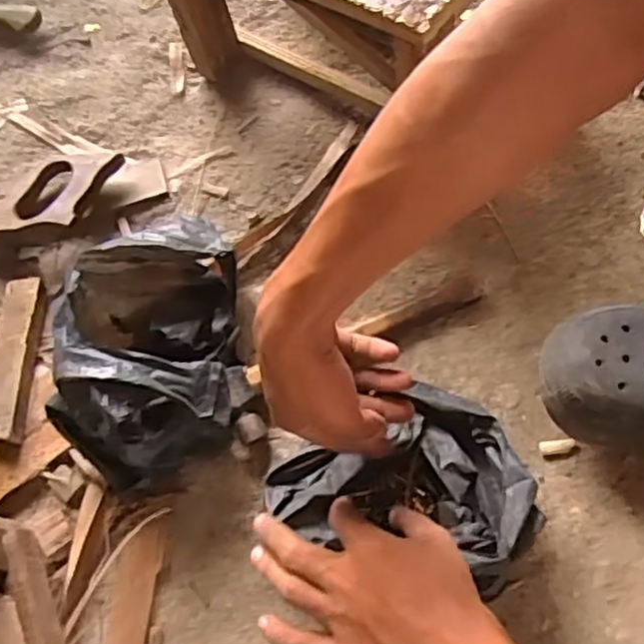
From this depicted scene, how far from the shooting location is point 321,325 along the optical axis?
395 mm

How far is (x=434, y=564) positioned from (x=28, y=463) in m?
0.36

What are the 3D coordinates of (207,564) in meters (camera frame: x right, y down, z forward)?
(-0.084, 0.184, 0.575)

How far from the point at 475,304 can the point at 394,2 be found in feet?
0.92

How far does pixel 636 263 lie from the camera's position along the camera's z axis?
60.0 cm

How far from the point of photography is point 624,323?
1.707 ft

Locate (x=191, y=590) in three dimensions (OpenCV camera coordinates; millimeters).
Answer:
(-94, 201, 571)

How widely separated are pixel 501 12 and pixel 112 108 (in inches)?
25.30

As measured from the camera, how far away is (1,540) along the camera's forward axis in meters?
0.54

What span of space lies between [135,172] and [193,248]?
203 millimetres

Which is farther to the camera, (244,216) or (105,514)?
(244,216)

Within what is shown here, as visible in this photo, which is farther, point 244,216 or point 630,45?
point 244,216

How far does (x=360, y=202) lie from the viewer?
12.84 inches

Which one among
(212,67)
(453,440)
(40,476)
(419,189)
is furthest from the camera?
(212,67)

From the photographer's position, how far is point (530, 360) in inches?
23.08

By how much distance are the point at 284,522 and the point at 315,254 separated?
23.6 cm

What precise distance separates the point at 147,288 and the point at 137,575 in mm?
229

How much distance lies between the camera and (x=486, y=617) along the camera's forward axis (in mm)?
399

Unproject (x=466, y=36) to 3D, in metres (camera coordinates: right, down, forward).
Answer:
(0.061, -0.121, 0.261)

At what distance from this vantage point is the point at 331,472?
0.53 m

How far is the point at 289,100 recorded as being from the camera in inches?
29.66

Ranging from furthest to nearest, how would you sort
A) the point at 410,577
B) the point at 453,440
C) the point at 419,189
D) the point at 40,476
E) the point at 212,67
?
1. the point at 212,67
2. the point at 40,476
3. the point at 453,440
4. the point at 410,577
5. the point at 419,189

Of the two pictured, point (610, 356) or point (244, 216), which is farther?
point (244, 216)
